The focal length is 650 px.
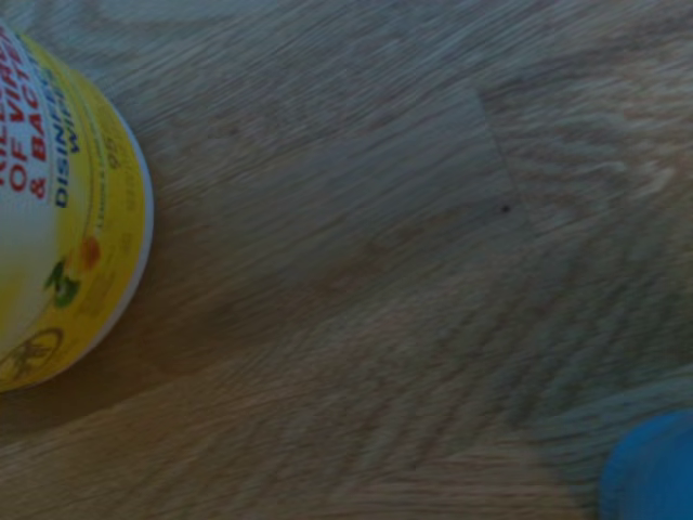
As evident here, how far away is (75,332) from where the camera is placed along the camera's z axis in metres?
0.177

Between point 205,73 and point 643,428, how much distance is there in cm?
17.3

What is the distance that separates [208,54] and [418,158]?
0.250 feet

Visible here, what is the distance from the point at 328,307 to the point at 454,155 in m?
0.062

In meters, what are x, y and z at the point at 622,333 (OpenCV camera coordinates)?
(0.080, 0.021, 0.197)

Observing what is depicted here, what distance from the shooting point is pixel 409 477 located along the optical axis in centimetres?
19.8

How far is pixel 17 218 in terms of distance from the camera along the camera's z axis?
13.6cm

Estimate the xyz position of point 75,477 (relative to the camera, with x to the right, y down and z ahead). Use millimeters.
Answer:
(-87, 66, 204)

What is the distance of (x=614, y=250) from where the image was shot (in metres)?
0.199

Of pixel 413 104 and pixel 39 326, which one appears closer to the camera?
pixel 39 326

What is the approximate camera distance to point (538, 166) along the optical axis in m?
0.203

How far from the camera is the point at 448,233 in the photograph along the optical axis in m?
0.203

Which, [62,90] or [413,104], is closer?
[62,90]

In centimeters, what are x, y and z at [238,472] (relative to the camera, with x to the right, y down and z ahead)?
(-3.6, 6.4, 20.1)

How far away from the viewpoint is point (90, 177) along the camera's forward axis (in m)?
0.163

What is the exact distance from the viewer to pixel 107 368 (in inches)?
8.11

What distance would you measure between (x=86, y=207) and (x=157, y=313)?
5.5 centimetres

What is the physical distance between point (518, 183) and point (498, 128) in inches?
0.73

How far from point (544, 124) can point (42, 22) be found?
16.6cm

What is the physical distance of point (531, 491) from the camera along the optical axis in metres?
0.195

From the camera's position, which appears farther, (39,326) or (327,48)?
(327,48)
